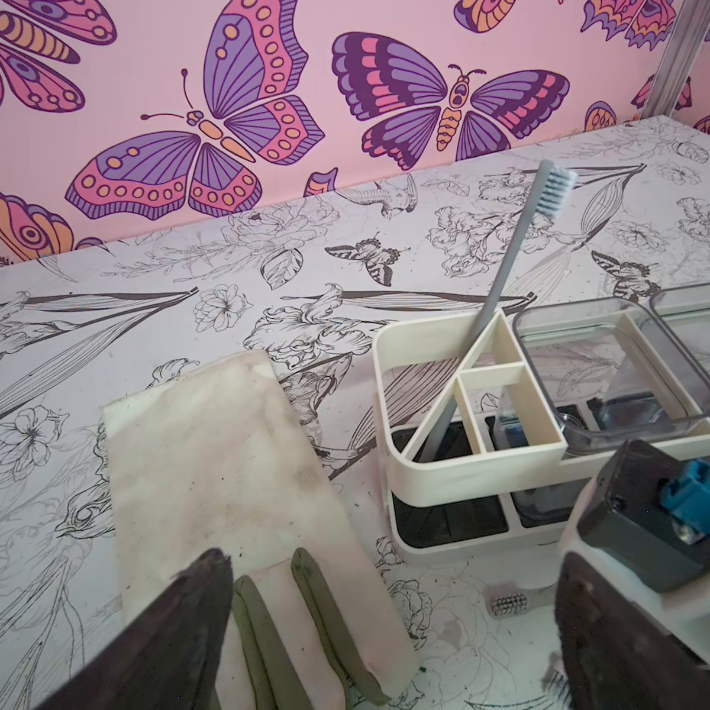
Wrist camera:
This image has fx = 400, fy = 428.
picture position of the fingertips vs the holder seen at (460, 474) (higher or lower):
lower
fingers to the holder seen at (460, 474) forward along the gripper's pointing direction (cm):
5.8
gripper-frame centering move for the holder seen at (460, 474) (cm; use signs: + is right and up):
+2.6, -2.6
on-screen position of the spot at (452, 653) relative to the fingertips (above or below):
below
